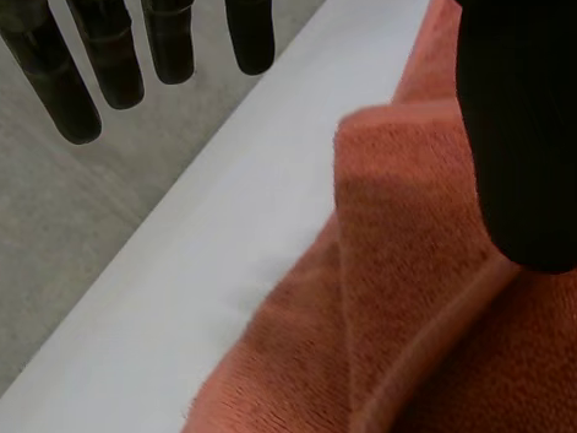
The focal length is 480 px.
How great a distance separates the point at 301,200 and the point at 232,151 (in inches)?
9.26

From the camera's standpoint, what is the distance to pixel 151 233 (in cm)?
54.5

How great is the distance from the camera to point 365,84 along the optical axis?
1.258 feet

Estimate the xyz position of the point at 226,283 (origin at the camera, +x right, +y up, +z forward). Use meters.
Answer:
(-0.041, -0.044, 0.313)

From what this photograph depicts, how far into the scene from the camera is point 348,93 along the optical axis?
395mm

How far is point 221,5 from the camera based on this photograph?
27.20 inches

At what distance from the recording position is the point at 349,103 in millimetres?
377

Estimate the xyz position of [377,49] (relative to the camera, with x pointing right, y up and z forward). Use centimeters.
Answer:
(7.6, 14.3, 42.0)

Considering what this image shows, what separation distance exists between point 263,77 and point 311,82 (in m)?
0.24

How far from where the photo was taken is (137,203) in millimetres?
626

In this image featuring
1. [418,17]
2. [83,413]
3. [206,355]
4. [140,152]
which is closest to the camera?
[206,355]

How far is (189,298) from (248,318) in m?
0.09

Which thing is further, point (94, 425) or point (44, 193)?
point (44, 193)

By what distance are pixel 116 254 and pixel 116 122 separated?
17.2 cm

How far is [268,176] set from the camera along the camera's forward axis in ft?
1.29

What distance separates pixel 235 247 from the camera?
1.125ft

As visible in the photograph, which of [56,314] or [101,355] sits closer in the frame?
[101,355]

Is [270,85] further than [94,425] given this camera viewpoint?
Yes

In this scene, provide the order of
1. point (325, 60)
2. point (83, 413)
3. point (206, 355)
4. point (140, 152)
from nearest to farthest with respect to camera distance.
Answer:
point (206, 355)
point (83, 413)
point (325, 60)
point (140, 152)

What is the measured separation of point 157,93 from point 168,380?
0.46m

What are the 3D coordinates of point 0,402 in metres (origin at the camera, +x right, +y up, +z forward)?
(-0.328, -0.212, 0.519)

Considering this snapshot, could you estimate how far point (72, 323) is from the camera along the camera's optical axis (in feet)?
1.73

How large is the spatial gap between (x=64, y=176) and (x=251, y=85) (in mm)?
300
